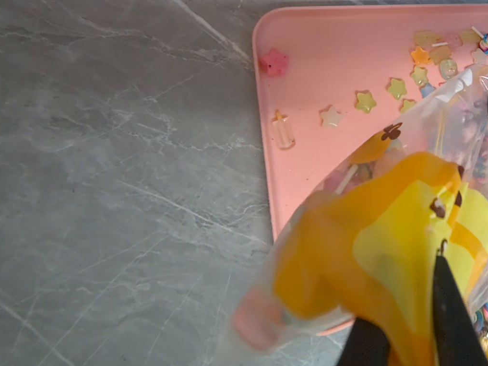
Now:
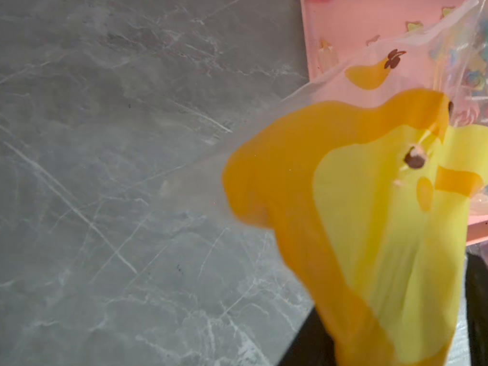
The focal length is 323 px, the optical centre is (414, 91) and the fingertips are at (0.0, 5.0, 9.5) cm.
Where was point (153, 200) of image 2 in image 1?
[97, 287]
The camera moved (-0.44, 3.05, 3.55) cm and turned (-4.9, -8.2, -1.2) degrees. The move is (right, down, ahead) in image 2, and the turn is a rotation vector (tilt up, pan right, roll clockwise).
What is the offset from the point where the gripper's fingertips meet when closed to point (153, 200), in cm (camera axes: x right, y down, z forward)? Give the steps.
In image 1: (97, 287)
Lens distortion: small
With the camera's turn undone = (97, 287) rotated by (4.9, 8.2, 1.2) degrees = (184, 227)
Parallax in x = 184 - 153 = 31 px
Pixels from centre = 184 - 414 = -230 px
Depth = (focal length * move right - pixels from centre * move ahead) / parallax = (323 * (-0.44) - (-230) * 3.55) / 31 = (-142.12 - (-816.5)) / 31 = 674.38 / 31 = 21.8 cm
Right of the camera ≈ -17.6 cm
Down from the camera ≈ 6.9 cm
Offset = (right, down, depth) - fingertips = (-17.6, 6.9, 21.8) - (0.0, 5.0, 9.5) = (-17.6, 1.9, 12.3) cm
Between the fingers? no
